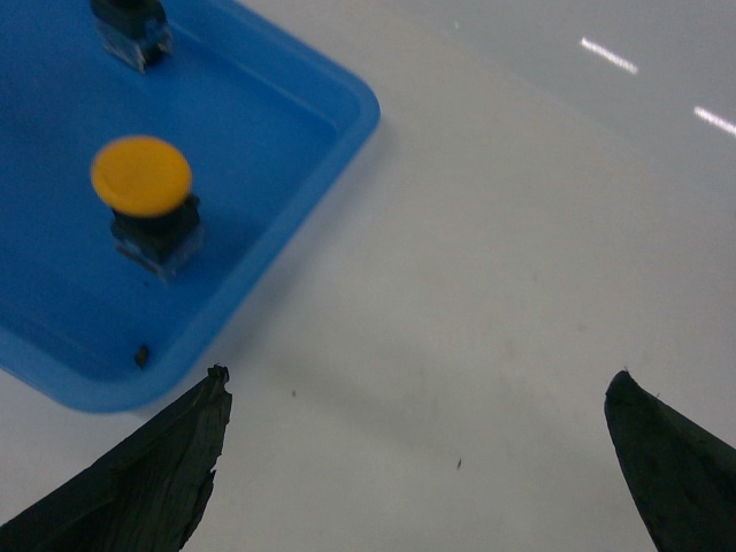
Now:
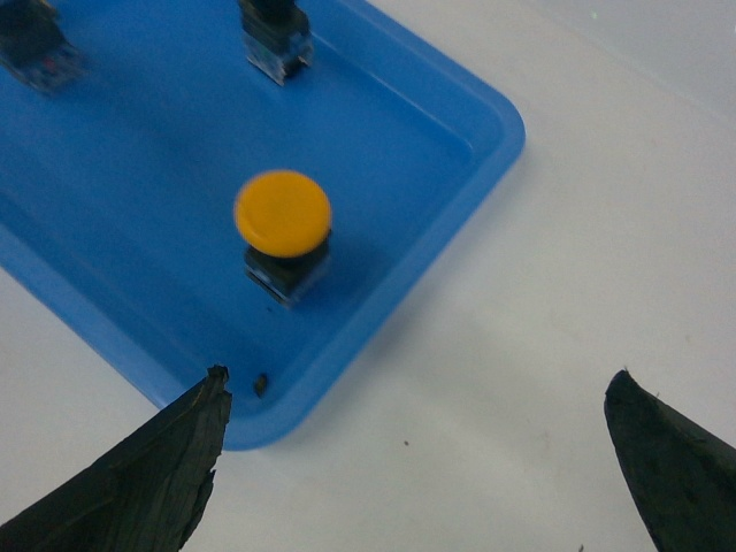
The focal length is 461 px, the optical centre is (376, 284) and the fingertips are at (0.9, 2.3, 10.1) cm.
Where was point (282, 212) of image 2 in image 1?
[142, 175]
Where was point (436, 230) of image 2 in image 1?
[301, 196]
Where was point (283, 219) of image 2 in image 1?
[142, 179]
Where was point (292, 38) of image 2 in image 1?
[148, 24]
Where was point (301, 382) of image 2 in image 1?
[180, 342]
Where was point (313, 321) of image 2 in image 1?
[191, 290]
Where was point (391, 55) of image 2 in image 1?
[250, 42]
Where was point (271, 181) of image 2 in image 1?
[128, 146]
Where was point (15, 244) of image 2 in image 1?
out of view
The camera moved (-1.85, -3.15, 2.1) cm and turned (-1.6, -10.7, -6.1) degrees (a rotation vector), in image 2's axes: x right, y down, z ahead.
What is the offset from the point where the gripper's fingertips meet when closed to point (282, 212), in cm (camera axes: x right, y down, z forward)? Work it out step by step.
Match in image 1: (142, 175)
Lens distortion: small
Corrected for the turn = (142, 175) rotated by (1.6, 10.7, 6.1) degrees = (253, 151)
Shift in y = 151 - 212 = -61 px
Pixels from centre = 151 - 284 = -133 px
Depth = (focal length * move down - pixels from centre * move ahead) / shift = (461 * (-3.15) - (-133) * 2.1) / (-61) = (-1452.15 - (-279.3)) / (-61) = -1172.85 / (-61) = 19.2 cm
Right of the camera = (x - centre x) * depth / focal length = (282 - 376) * 19.2 / 461 = -3.9 cm
Down from the camera = (y - centre y) * depth / focal length = (212 - 284) * 19.2 / 461 = -3.0 cm
Offset = (right, down, depth) - fingertips = (-3.9, -3.0, 19.2) - (0.9, 2.3, 10.1) = (-4.8, -5.3, 9.1) cm
If I closed now, would that point be between the fingertips? no
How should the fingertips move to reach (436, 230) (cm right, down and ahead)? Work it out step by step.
Match in image 1: (301, 196)
Lens distortion: small
Corrected for the turn = (301, 196) rotated by (1.6, 10.7, 6.1) degrees = (398, 181)
Shift in y = 181 - 230 = -49 px
Pixels from centre = 181 - 284 = -103 px
Depth = (focal length * move down - pixels from centre * move ahead) / shift = (461 * (-3.15) - (-103) * 2.1) / (-49) = (-1452.15 - (-216.3)) / (-49) = -1235.85 / (-49) = 25.2 cm
Right of the camera = (x - centre x) * depth / focal length = (436 - 376) * 25.2 / 461 = 3.3 cm
Down from the camera = (y - centre y) * depth / focal length = (230 - 284) * 25.2 / 461 = -3.0 cm
Offset = (right, down, depth) - fingertips = (3.3, -3.0, 25.2) - (0.9, 2.3, 10.1) = (2.4, -5.3, 15.1) cm
If I closed now, would that point be between the fingertips? no
